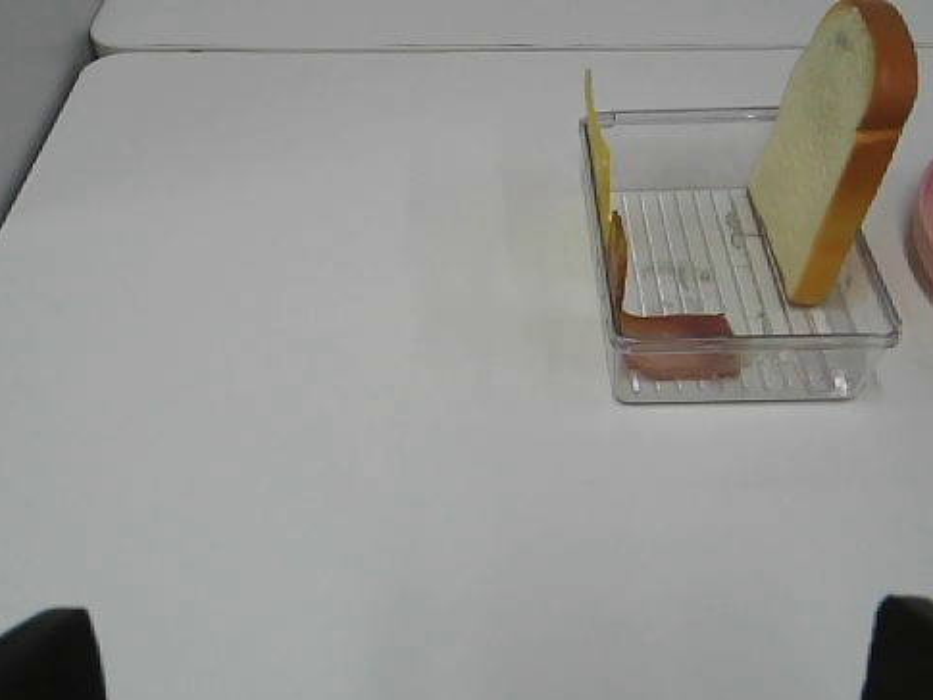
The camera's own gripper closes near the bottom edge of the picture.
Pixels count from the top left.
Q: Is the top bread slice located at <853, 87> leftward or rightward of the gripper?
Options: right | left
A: right
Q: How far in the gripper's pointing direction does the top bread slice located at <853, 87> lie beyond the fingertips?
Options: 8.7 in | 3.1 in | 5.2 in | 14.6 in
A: 14.6 in
